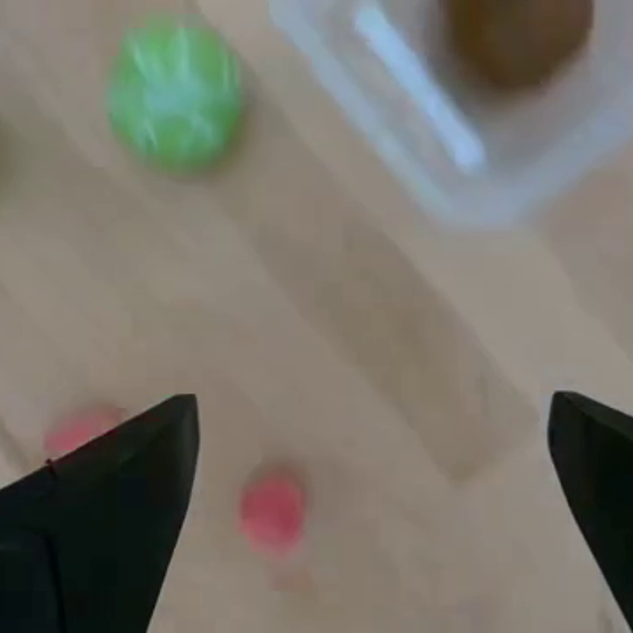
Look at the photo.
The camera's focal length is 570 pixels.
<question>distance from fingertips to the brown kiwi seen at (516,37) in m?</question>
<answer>0.148m.</answer>
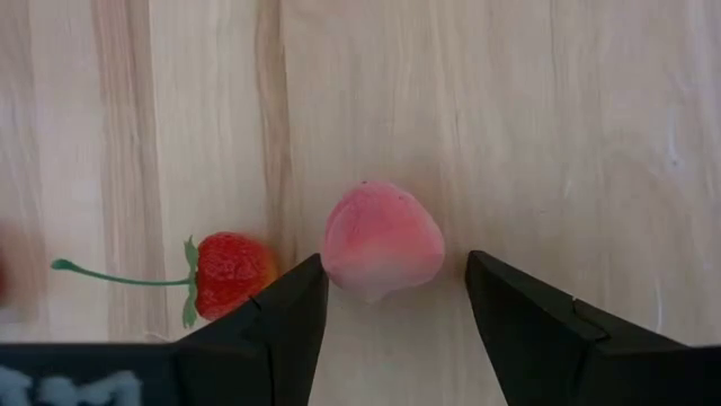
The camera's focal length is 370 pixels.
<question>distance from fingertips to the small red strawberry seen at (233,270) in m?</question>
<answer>0.048m.</answer>
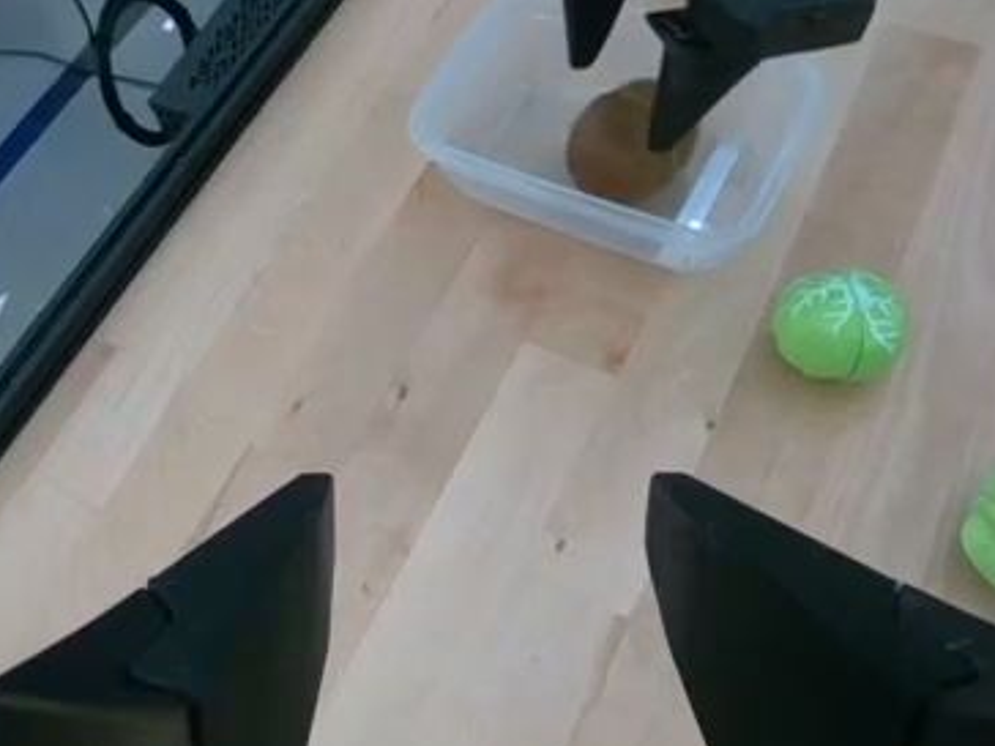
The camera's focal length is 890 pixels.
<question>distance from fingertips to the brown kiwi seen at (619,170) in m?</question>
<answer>0.327m.</answer>
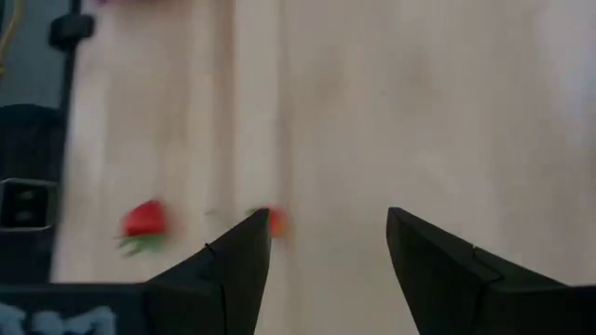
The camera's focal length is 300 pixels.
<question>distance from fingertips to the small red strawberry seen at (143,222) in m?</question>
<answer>0.207m.</answer>
